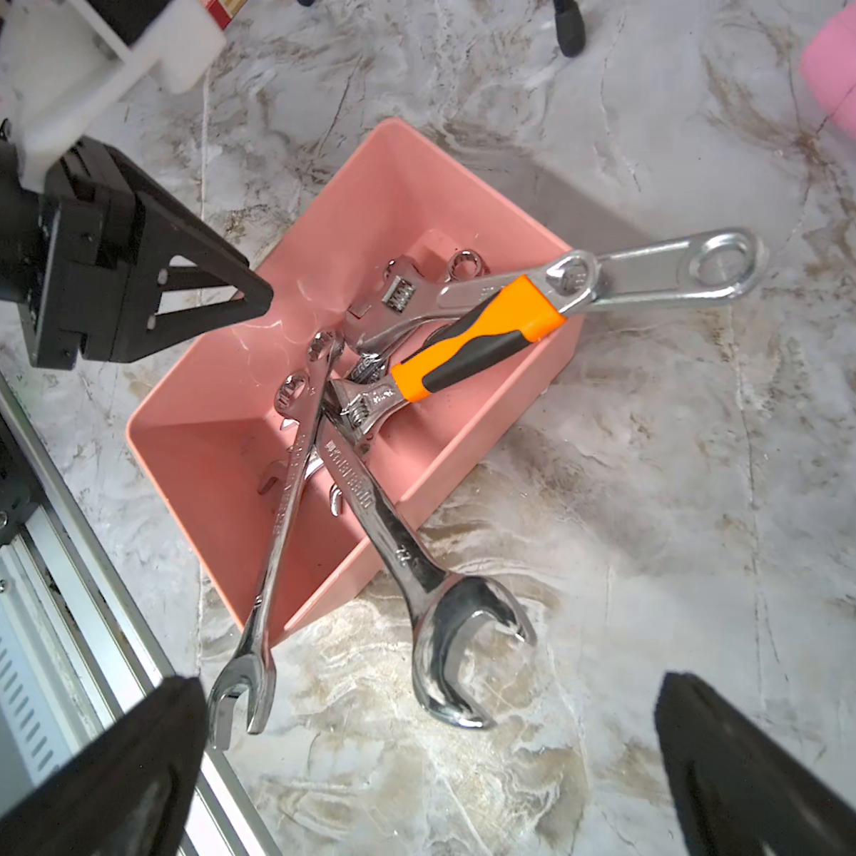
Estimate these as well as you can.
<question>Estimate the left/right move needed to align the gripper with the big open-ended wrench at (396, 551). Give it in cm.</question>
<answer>Estimate: 1.6cm left.</answer>
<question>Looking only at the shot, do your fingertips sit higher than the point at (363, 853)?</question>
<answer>Yes.</answer>
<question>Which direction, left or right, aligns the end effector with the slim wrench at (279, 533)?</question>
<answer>Left, judging by the image.</answer>
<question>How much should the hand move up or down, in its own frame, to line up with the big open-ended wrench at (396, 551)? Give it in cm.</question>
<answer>Move 4.0cm down.</answer>
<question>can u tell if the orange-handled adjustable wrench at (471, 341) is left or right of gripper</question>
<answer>It's right for the orange-handled adjustable wrench at (471, 341).</answer>
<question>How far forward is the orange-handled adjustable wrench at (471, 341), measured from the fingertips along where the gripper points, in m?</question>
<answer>I'd say 0.161m.</answer>
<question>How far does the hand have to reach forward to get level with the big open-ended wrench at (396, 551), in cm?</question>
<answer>Something like 8.8cm.</answer>
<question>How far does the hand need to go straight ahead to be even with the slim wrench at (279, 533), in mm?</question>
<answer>Around 132mm forward.</answer>
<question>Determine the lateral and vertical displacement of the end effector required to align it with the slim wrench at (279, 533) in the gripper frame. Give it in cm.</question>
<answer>Go 8.1cm left and 6.7cm down.</answer>
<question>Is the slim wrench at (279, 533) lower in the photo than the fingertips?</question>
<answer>No.</answer>
